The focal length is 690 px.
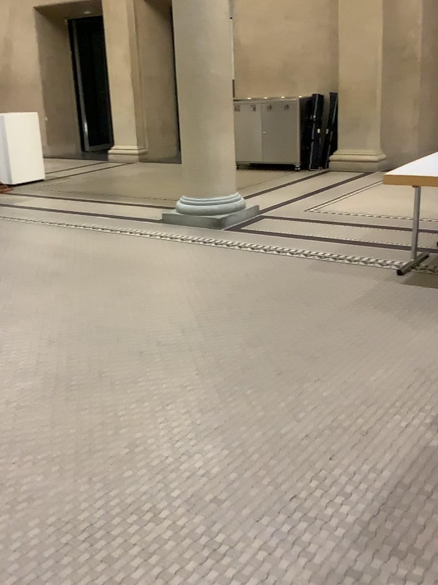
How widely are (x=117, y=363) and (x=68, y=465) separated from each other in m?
0.98

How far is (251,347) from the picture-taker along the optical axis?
151 inches

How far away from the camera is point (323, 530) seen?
2345 mm

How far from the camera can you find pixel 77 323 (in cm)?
426

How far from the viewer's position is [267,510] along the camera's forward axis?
2.46m

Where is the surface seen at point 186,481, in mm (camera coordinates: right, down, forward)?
(-125, 706, 2644)

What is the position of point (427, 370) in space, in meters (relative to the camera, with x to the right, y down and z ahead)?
(1.02, 0.38, 3.47)

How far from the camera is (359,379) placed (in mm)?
3404

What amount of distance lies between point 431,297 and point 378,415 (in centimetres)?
162

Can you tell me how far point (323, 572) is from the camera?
2162 mm

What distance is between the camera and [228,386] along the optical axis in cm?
340

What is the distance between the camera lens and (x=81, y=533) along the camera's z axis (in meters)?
2.37

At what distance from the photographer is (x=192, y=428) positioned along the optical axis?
9.91ft

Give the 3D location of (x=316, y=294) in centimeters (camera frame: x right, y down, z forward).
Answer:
(64, 1, 461)
